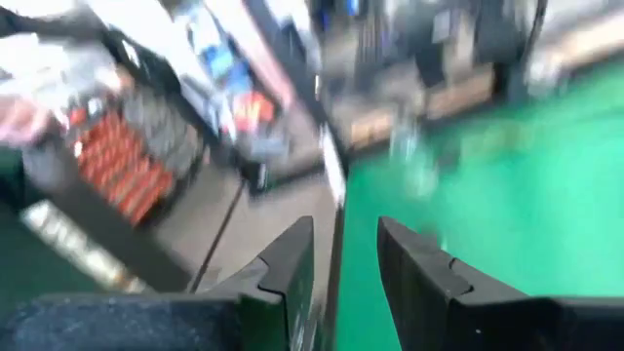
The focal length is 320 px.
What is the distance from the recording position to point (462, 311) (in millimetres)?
54

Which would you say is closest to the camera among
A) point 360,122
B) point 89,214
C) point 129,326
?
point 129,326

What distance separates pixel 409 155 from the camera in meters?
0.529

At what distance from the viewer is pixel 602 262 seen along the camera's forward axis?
1.083 ft

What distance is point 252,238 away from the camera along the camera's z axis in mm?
2303

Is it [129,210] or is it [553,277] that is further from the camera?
[129,210]

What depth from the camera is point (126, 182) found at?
3389mm

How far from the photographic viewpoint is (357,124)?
33.19 inches

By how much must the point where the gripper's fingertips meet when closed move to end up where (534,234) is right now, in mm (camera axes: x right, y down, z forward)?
(262, 52, 280)

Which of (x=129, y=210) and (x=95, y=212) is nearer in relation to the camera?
(x=95, y=212)

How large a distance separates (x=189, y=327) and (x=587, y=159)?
0.560 meters

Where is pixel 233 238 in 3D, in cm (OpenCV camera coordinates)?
(-64.3, 47.0, 243.9)

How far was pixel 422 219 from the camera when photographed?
500 mm

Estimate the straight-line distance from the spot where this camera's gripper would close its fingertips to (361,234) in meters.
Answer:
0.447

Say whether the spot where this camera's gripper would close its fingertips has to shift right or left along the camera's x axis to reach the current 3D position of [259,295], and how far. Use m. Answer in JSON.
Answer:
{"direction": "left", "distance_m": 0.020}

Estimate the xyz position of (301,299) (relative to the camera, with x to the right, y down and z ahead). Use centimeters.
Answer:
(-0.4, 3.1, 7.9)

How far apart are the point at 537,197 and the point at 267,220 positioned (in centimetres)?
209.9

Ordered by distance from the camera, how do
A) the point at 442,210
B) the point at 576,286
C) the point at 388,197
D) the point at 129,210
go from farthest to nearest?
the point at 129,210, the point at 388,197, the point at 442,210, the point at 576,286

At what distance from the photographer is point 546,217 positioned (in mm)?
398

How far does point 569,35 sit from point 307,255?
879 millimetres

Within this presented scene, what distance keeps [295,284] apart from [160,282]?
7.587ft

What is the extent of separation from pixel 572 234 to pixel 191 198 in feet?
11.970

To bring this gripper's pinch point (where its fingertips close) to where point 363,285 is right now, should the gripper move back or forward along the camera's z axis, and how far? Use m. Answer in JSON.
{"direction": "forward", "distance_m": 0.349}

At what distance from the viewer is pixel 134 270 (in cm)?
192.2

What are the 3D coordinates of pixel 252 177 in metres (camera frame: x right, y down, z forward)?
(-0.166, 0.000, 0.814)

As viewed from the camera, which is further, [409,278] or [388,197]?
[388,197]

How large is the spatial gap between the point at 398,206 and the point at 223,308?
54.0 cm
